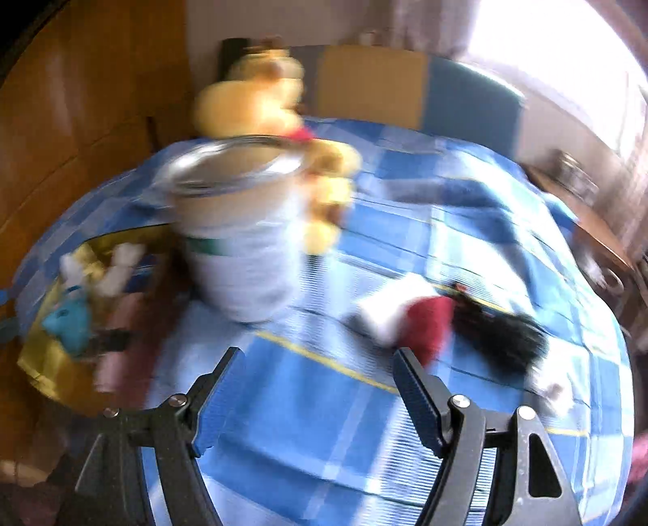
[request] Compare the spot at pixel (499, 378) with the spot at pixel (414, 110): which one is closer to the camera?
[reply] spot at pixel (499, 378)
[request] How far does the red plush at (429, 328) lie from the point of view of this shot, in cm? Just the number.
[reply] 22.1
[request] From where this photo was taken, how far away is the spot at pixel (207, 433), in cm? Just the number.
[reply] 6.3
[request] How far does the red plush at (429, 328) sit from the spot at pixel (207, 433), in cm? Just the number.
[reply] 21.4
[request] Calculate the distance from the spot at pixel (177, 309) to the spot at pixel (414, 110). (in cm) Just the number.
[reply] 86.7
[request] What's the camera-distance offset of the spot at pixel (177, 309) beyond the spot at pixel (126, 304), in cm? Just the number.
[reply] 4.4
